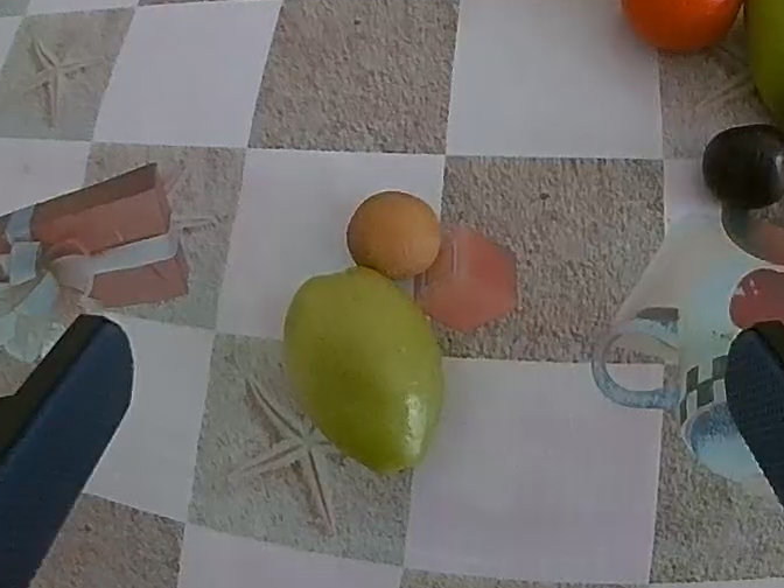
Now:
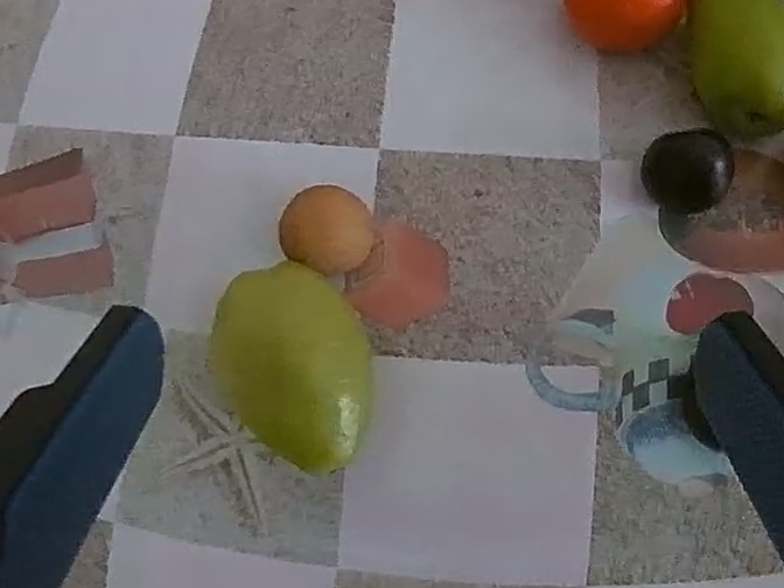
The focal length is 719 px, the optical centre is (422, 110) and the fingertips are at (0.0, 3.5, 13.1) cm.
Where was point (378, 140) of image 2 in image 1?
[444, 146]
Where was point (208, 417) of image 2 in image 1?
[280, 419]
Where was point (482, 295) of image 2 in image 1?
[550, 298]
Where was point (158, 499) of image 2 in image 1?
[228, 501]
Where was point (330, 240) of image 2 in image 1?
[399, 246]
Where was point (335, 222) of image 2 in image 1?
[403, 227]
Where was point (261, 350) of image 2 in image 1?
[331, 354]
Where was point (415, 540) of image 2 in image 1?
[481, 539]
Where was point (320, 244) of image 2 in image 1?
[388, 249]
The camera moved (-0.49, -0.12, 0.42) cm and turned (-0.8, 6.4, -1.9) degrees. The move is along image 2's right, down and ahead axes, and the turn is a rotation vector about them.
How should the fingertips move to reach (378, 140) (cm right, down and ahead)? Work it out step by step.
Match in image 1: (444, 146)
Lens distortion: small
Corrected for the turn = (444, 146) rotated by (0.8, -6.4, 1.9) degrees = (363, 135)
Parallax in x = 363 - 378 = -15 px
Pixels from centre = 363 - 422 = -59 px
Depth = (focal length × move right - pixels from centre × move ahead) / parallax = (719 × (-0.49) - (-59) × 0.42) / (-15) = (-352.31 - (-24.78)) / (-15) = -327.53 / (-15) = 21.8 cm
Right of the camera = (x - centre x) × depth / focal length = (378 - 422) × 21.8 / 719 = -1.3 cm
Down from the camera = (y - centre y) × depth / focal length = (140 - 110) × 21.8 / 719 = 0.9 cm
Offset = (right, down, depth) - fingertips = (-1.3, 0.9, 21.8) - (0.0, 3.5, 13.1) = (-1.3, -2.6, 8.7) cm
Between the fingers? no
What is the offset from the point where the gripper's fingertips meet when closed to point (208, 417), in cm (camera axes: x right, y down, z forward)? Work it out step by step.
Match in image 1: (280, 419)
Lens distortion: too large to triangulate
Estimated depth ≈ 18.4 cm
Right of the camera ≈ -6.1 cm
Down from the camera ≈ 8.7 cm
Offset = (right, down, depth) - fingertips = (-6.1, 8.7, 18.4) - (0.0, 3.5, 13.1) = (-6.1, 5.2, 5.3) cm
Between the fingers? no
